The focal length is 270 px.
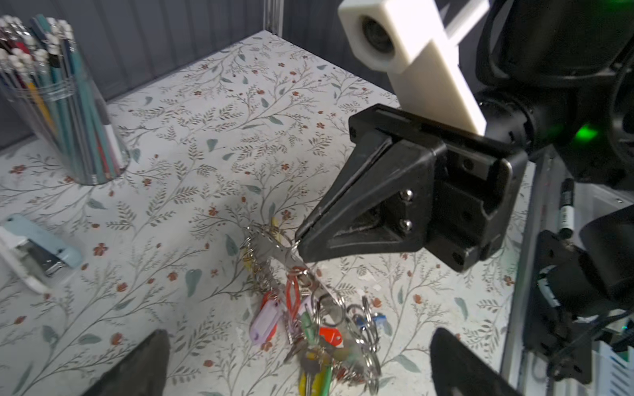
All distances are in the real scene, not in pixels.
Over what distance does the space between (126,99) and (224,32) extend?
0.976 feet

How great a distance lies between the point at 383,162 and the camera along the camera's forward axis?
0.146 m

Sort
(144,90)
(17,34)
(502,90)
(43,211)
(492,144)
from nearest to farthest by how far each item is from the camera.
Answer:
(492,144)
(502,90)
(17,34)
(43,211)
(144,90)

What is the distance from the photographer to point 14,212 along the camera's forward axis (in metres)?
0.327

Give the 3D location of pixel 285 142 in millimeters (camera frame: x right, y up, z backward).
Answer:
(-58, 95, -487)

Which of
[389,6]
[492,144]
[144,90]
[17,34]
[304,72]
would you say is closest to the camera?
[389,6]

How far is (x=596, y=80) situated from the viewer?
6.21 inches

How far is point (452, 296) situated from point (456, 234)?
260mm

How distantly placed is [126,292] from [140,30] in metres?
0.455

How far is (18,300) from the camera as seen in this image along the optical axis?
275mm

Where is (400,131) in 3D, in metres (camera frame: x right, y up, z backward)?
(0.047, 0.036, -0.158)

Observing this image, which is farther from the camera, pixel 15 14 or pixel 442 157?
pixel 15 14

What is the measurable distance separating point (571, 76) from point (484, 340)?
30.5 cm

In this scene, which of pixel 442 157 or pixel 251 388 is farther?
pixel 251 388

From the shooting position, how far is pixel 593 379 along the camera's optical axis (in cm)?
34.6

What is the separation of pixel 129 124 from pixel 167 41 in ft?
0.684

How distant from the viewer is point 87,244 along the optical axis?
0.322m

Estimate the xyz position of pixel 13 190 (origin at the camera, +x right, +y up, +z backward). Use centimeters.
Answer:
(-42.2, 1.0, -34.2)

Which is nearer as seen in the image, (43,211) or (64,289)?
(64,289)

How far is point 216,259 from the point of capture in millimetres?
343

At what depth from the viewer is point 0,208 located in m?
0.325

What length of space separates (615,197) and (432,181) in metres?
0.630

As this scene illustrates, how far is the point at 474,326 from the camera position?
35.7 centimetres
